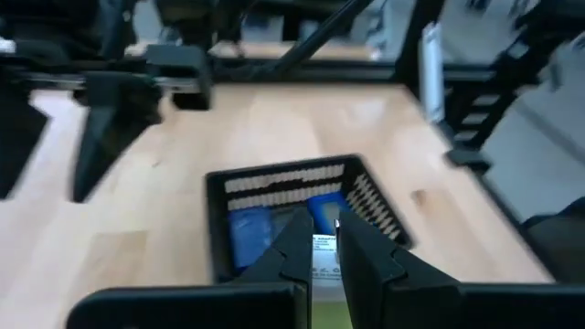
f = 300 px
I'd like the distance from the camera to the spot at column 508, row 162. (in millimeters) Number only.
1489

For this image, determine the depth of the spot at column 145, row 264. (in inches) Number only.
10.1

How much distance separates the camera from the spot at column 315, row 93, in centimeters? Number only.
49.0

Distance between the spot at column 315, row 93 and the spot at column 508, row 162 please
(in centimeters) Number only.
145.3

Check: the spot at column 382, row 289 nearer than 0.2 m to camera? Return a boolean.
true

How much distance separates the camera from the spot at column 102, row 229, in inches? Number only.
11.0

